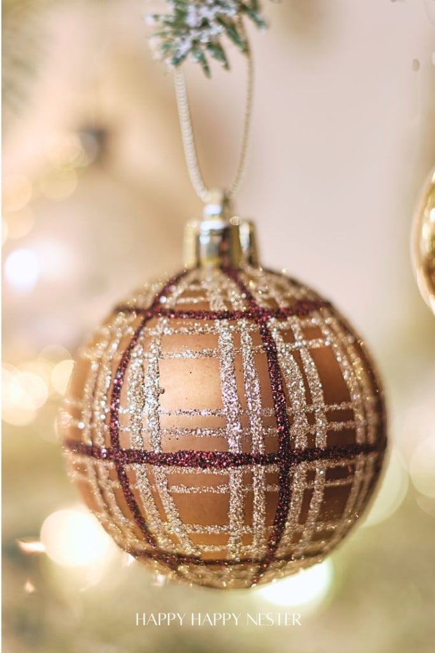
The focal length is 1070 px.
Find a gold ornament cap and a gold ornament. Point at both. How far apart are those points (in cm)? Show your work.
Gold ornament cap: at (220, 238), depth ≈ 20.0 cm
Gold ornament: at (225, 418), depth ≈ 17.7 cm
Gap across the image ≈ 3.2 cm
Depth gap = 20.0 − 17.7 = 2.3 cm
Straight-line distance = √(gap across the image² + depth gap²) = √(3.2² + 2.3²) = 3.9 cm
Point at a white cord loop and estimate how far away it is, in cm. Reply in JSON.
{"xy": [191, 137], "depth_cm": 21.8}
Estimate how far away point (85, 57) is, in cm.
32.3
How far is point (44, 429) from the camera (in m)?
0.307
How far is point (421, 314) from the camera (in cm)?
32.5
